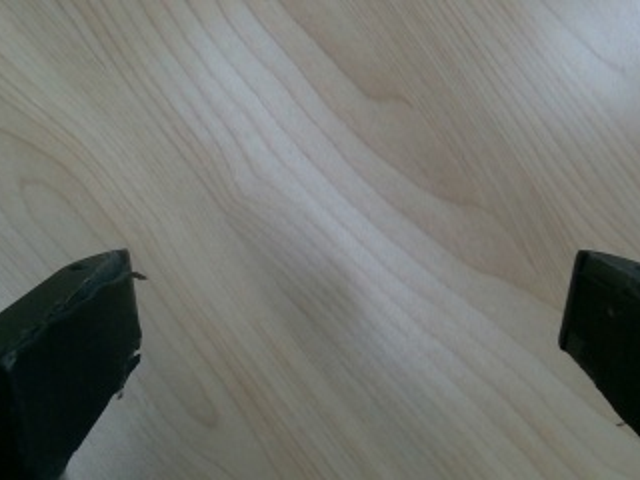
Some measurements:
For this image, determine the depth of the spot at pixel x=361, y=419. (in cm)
Somewhere near 16.1 centimeters.
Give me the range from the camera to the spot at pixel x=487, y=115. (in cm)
Maybe 18.0 centimeters.
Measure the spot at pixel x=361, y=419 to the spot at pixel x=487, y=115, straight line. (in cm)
About 13.1 centimeters, straight-line.
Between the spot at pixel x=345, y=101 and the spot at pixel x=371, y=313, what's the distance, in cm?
I get 8.1 centimeters.
